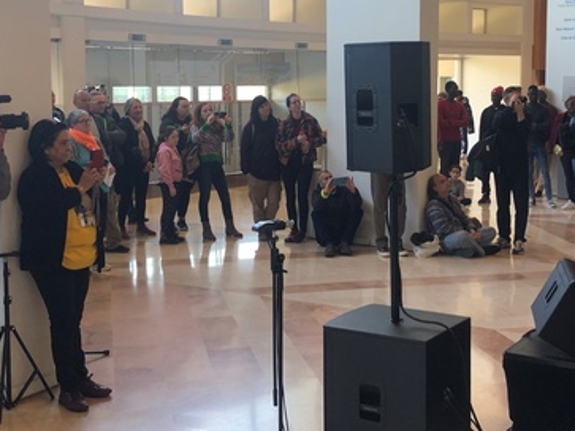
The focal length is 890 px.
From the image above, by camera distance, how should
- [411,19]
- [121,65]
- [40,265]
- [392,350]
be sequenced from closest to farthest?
[392,350] < [40,265] < [411,19] < [121,65]

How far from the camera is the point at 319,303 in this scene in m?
6.58

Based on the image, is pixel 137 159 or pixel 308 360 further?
pixel 137 159

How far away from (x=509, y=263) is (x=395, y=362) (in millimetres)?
4513

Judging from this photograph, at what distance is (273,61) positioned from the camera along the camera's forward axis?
1476 centimetres

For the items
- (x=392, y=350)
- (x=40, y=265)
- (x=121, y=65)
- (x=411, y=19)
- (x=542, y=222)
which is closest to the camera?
(x=392, y=350)

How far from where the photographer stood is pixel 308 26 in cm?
1508

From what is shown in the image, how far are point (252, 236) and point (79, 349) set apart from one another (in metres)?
4.75

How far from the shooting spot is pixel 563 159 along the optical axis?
10.4 m

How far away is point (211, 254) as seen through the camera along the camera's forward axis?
8.57m

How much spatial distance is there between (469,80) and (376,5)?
1125 centimetres

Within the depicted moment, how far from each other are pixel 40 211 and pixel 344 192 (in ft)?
14.2

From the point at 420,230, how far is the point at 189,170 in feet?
8.06

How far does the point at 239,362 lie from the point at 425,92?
2.16m

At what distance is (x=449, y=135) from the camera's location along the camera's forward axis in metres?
11.1

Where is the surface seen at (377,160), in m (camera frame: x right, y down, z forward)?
(0.41, -0.25, 3.98)

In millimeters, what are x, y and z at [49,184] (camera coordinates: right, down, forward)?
(-1203, -160, 4580)

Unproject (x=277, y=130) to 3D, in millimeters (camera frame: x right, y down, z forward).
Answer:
(-96, -875, 9128)

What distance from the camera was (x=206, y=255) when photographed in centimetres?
849

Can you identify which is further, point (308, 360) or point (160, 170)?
point (160, 170)

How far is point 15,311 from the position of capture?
4753 millimetres

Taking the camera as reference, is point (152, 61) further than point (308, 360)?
Yes

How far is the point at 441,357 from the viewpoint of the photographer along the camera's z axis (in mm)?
3738
